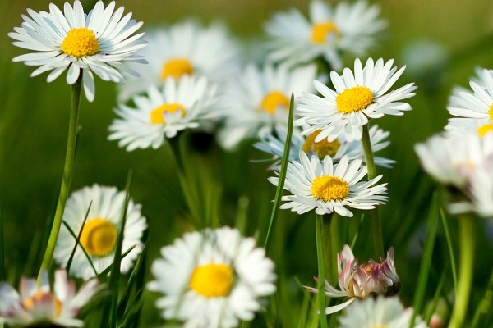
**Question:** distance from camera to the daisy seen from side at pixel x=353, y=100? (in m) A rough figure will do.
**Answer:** Approx. 0.21 m.

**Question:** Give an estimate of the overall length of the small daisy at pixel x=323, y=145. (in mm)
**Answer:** Approx. 28 mm.

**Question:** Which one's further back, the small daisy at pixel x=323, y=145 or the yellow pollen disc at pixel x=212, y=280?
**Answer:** The small daisy.

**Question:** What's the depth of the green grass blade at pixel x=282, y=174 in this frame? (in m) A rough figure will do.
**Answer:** Approx. 0.20 m.

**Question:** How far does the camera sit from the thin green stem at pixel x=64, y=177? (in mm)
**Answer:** Approx. 205 mm.

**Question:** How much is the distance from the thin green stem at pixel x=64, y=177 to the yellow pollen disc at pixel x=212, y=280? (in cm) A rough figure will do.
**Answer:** Approx. 4 cm.

